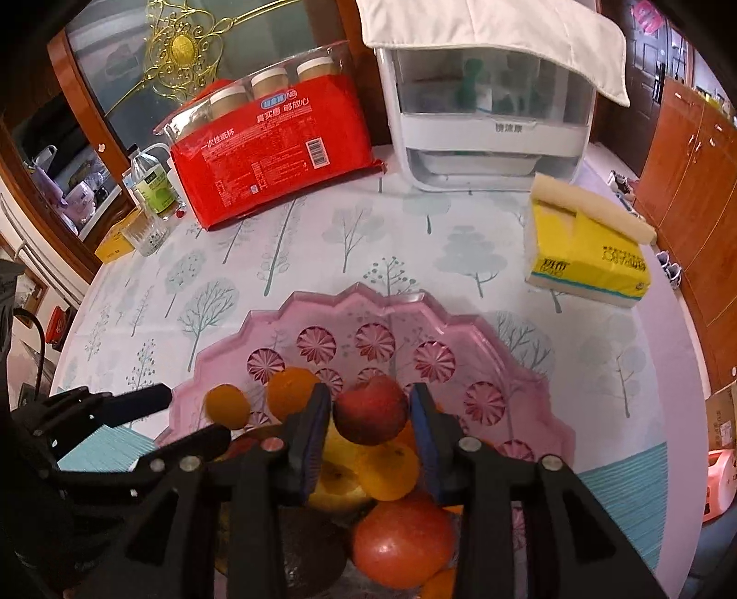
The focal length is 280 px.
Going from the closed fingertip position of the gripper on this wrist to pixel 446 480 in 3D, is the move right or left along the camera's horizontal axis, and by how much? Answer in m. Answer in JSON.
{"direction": "right", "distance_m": 0.021}

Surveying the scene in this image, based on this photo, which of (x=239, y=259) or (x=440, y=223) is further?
(x=239, y=259)

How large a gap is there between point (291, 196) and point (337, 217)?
0.369 ft

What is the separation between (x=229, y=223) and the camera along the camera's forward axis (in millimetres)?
395

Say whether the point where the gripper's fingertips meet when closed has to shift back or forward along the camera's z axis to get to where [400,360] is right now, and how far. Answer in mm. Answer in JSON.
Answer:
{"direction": "forward", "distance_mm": 62}

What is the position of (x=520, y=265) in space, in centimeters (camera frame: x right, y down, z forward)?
(15.5, -5.3, 25.5)

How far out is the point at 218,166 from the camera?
31.2cm

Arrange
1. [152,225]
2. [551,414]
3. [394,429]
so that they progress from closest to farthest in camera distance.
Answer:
[394,429] → [551,414] → [152,225]

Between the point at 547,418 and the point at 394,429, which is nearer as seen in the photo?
the point at 394,429

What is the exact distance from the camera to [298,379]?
0.175m

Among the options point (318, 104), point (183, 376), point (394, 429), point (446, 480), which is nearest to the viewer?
point (446, 480)

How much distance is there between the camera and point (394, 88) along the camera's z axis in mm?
215

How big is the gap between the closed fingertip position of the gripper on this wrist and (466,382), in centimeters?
7.2

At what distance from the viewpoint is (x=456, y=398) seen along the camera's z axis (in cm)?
17.2

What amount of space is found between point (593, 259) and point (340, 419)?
0.789 ft

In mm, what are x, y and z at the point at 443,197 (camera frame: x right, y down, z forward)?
(95, -152, 327)

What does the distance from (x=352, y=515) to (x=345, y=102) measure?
43.8 centimetres

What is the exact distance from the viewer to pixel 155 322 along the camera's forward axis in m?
0.316

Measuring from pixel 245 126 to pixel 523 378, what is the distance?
41.2 cm

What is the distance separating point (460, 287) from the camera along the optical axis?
255 mm

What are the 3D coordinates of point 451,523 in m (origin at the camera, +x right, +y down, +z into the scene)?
(0.045, 0.113, 0.119)

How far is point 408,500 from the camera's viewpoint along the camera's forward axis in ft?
0.413

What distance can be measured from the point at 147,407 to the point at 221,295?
203 mm

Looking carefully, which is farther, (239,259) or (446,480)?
(239,259)

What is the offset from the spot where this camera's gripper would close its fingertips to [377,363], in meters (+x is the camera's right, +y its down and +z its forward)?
(0.005, -0.004, 0.068)

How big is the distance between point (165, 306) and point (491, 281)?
41.9 centimetres

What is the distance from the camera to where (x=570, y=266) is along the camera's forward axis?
0.653 feet
